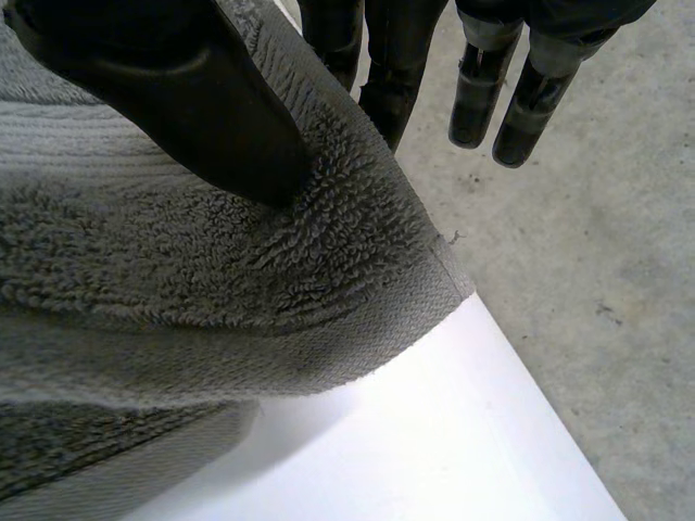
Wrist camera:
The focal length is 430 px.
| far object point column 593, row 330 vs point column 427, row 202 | point column 427, row 202 |
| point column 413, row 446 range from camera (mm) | 259 |
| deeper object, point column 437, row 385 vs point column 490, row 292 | point column 490, row 292 |
